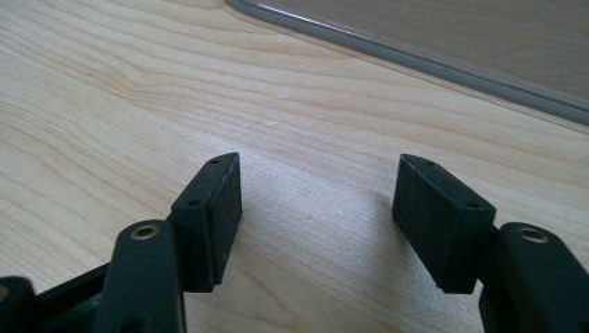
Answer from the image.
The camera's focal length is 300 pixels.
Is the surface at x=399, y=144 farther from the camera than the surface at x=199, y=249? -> Yes.
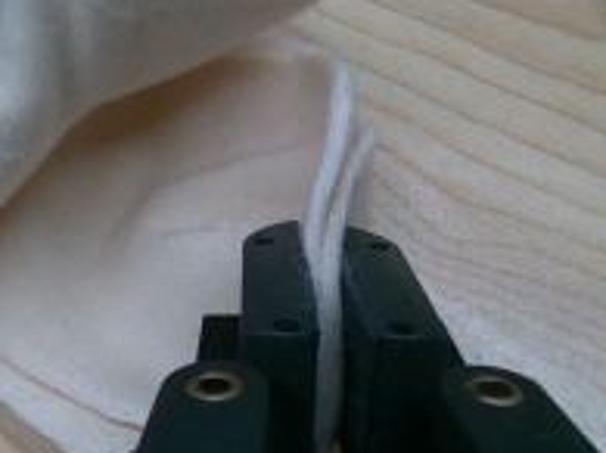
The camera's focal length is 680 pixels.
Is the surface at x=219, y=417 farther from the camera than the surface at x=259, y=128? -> No.
